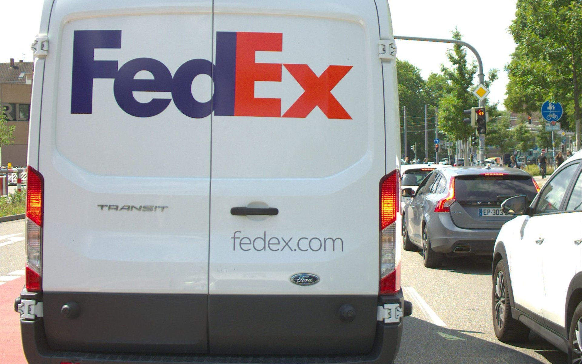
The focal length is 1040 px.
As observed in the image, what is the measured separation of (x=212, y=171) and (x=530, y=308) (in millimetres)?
3721

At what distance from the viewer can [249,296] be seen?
16.8 ft

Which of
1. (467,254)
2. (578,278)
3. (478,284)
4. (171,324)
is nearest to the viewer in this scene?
(171,324)

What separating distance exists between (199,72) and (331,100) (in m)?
0.68

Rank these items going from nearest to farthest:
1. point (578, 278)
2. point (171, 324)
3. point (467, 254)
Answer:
1. point (171, 324)
2. point (578, 278)
3. point (467, 254)

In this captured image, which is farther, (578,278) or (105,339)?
(578,278)

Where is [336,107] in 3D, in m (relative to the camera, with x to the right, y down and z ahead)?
(0.24, -0.35, 5.23)

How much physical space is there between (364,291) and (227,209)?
0.79 meters

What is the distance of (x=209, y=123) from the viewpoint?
518 cm

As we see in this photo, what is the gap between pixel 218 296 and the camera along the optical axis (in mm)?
5130

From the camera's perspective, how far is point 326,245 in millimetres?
5139

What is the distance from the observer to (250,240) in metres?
5.14

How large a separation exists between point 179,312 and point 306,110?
1175 millimetres

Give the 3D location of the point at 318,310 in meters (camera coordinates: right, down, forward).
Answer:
(0.14, 0.65, 5.09)

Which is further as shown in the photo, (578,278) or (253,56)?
(578,278)

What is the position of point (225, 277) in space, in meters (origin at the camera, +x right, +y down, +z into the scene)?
(-0.31, 0.49, 5.14)

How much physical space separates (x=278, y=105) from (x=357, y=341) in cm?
123

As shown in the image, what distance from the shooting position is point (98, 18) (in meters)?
5.28

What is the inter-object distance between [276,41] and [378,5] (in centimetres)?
56

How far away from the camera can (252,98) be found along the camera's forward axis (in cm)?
520

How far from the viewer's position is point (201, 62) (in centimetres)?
524

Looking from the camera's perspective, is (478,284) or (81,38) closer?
(81,38)

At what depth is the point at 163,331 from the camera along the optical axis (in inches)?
202
